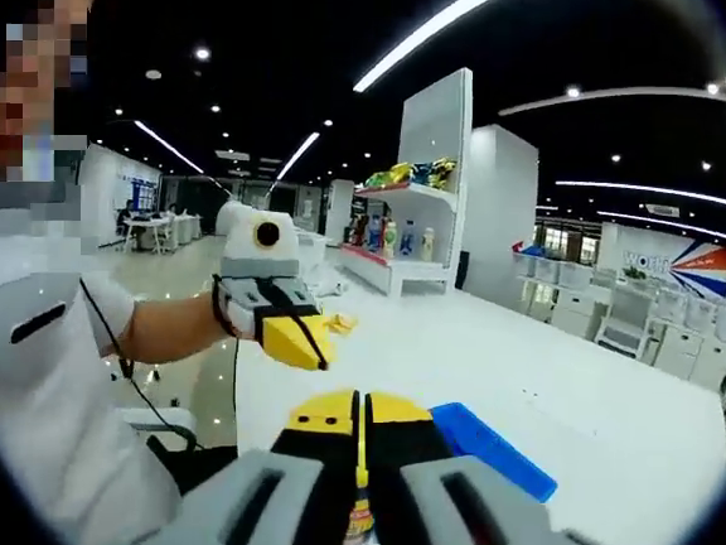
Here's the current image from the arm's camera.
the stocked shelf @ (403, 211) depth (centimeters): 158
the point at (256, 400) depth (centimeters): 42
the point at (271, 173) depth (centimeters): 573
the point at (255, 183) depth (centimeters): 583
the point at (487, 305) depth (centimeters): 120
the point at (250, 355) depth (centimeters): 57
